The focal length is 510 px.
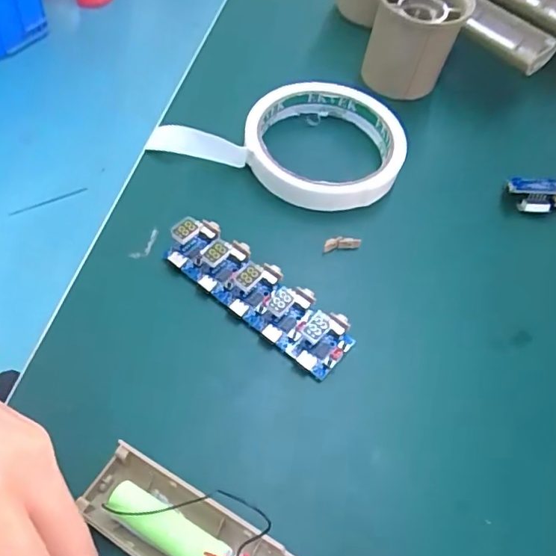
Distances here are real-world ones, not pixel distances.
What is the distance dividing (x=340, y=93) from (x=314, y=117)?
21mm

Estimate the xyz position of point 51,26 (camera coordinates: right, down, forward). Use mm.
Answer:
(-616, -663, 1427)

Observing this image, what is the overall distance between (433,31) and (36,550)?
34.8cm

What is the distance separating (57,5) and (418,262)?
55.88 inches

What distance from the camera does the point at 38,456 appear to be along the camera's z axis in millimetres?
157

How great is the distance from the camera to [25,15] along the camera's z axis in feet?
4.314

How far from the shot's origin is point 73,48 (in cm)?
148.5

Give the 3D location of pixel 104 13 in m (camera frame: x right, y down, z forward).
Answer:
(-0.497, -0.730, 1.521)

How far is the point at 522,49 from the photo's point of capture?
15.12 inches

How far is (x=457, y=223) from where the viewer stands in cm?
39.9

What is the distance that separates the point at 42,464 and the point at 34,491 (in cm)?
1.0

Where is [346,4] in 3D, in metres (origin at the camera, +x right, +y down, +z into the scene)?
(0.046, -0.196, 0.419)

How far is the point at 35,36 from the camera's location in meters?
1.377

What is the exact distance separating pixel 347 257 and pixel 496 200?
0.110 meters

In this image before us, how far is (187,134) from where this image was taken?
31.5 centimetres

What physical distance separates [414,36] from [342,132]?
7.0 cm

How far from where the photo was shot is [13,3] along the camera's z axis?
4.179ft

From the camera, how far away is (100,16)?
1.513m
